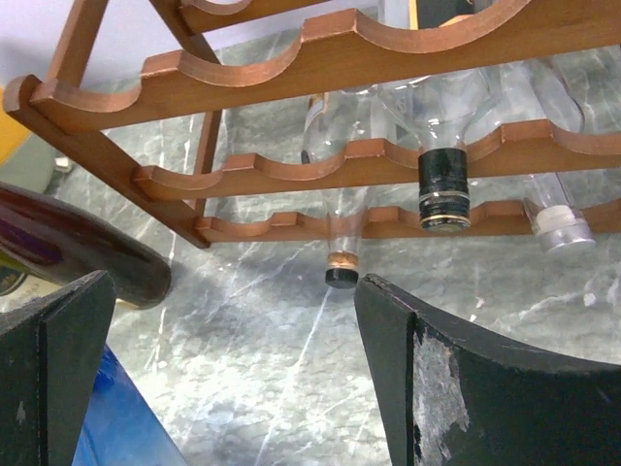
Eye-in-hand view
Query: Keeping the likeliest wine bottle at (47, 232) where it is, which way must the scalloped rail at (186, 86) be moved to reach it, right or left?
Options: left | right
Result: left
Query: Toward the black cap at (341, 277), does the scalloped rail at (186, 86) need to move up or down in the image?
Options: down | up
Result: down
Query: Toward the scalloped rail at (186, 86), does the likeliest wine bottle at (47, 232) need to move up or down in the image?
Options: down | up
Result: up
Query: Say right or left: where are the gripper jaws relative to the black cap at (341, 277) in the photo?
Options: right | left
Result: left
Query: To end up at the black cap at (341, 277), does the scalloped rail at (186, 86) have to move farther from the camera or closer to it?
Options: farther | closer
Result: farther
